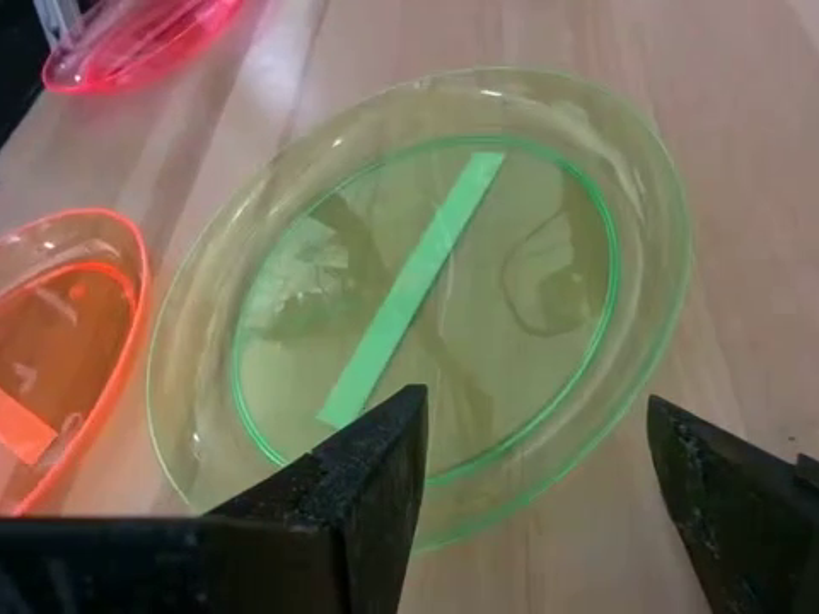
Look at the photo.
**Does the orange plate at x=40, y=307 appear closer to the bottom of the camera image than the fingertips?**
no

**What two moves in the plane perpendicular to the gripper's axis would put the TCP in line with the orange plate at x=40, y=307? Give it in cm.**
left 18.9, down 2.2

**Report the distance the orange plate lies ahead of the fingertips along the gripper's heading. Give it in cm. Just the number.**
11.3

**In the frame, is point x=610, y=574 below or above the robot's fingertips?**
below

